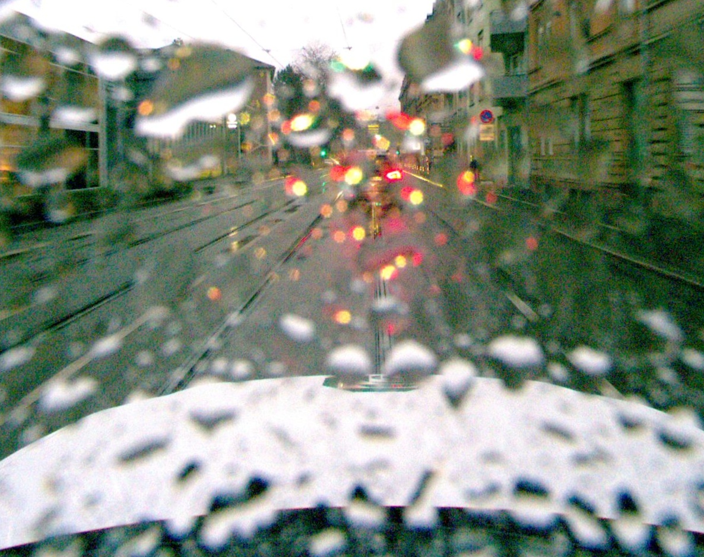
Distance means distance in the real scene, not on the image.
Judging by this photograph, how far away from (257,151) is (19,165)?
51205mm

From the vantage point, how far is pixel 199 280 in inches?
296

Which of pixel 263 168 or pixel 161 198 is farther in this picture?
pixel 263 168

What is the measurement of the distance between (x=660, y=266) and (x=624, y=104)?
2619mm

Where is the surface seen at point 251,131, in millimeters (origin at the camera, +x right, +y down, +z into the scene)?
(-13760, -19732, 76294)

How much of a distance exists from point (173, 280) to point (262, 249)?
255 cm

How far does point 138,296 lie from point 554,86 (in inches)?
702

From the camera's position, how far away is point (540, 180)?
75.1ft

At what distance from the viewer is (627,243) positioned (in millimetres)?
9271

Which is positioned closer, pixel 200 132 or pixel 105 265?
pixel 105 265

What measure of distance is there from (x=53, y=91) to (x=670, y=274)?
1110 inches

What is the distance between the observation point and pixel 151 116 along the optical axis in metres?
28.8

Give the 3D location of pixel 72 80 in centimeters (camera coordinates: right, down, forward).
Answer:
(-1367, -949, 2695)

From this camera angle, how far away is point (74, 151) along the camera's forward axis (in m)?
25.0

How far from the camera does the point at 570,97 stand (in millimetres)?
18709

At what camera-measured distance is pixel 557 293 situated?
6560mm

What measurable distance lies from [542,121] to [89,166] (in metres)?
20.9

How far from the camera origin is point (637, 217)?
898cm

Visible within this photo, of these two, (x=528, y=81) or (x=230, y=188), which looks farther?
(x=230, y=188)

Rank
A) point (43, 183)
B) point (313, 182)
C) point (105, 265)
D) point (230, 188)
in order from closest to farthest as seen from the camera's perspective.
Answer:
1. point (105, 265)
2. point (313, 182)
3. point (43, 183)
4. point (230, 188)

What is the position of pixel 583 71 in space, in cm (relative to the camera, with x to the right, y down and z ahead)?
(731, -639, 1710)

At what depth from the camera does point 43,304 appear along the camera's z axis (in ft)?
21.5

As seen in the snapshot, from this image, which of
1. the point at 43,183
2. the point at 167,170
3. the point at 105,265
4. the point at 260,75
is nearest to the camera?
the point at 105,265
